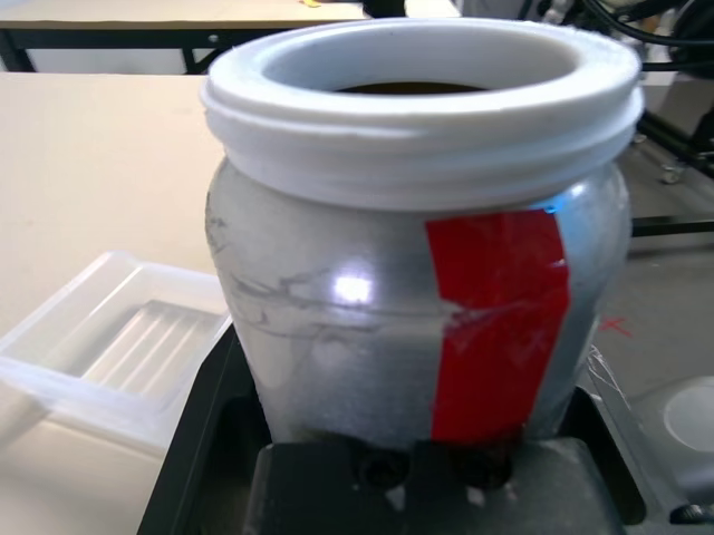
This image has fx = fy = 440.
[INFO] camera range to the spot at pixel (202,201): 15.7 inches
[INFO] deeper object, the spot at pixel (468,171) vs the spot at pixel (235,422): the spot at pixel (235,422)
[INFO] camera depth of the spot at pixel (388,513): 2.1 inches
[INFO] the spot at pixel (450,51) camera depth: 3.1 inches
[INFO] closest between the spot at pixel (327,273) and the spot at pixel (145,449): the spot at pixel (327,273)
